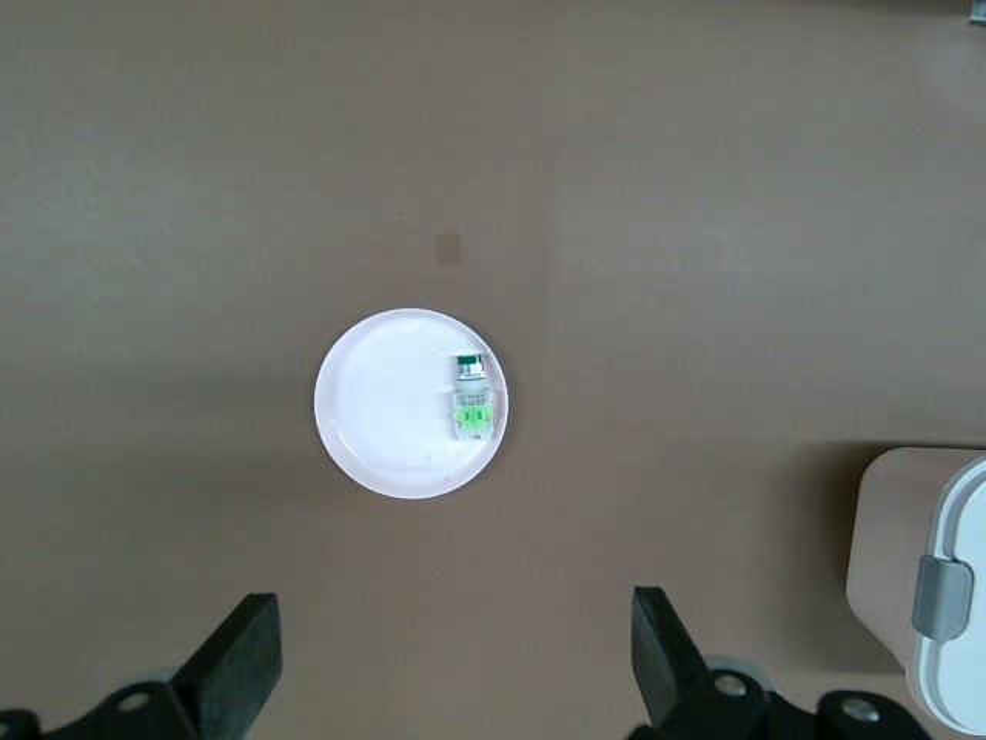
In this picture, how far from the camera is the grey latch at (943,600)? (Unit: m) I'd say 0.455 metres.
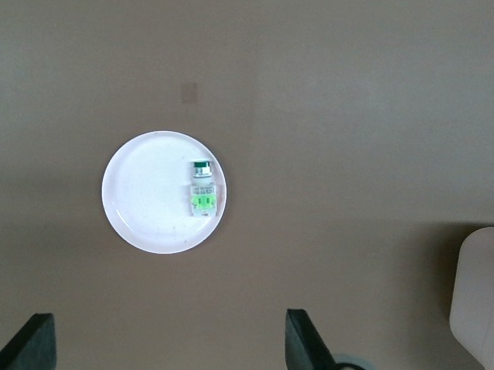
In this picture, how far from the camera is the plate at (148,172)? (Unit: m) I'd say 0.594 metres.
